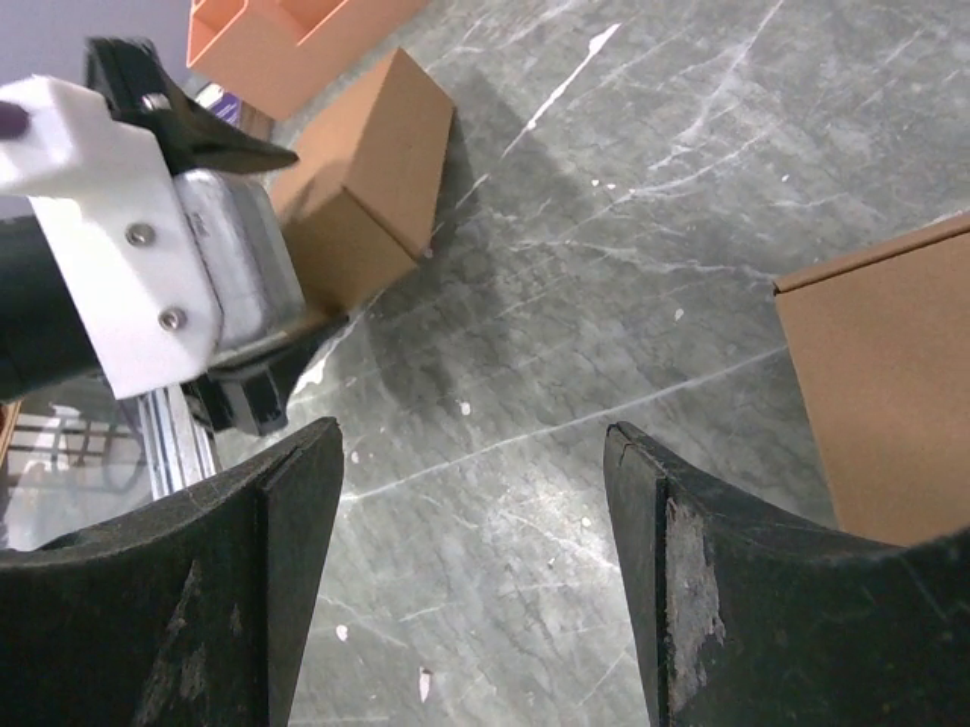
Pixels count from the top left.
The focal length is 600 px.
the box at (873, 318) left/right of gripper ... Right
